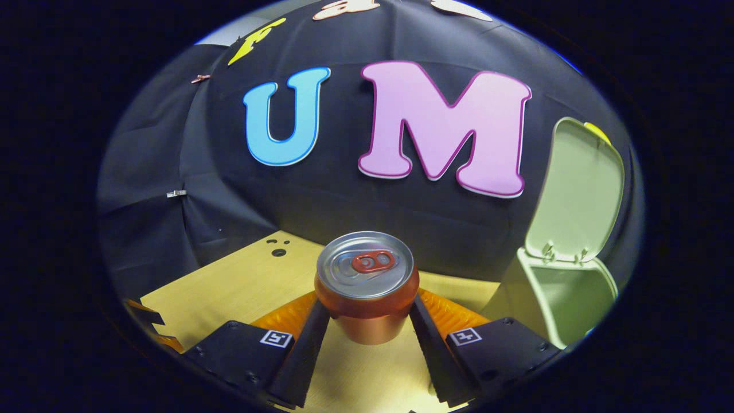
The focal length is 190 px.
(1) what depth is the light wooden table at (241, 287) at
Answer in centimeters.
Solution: About 40.4 centimeters
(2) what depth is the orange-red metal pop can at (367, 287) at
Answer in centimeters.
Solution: About 9.3 centimeters
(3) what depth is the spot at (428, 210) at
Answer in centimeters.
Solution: About 39.7 centimeters
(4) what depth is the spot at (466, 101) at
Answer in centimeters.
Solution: About 24.3 centimeters
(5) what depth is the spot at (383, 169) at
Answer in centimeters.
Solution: About 38.0 centimeters
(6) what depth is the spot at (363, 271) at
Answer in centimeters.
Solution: About 9.9 centimeters
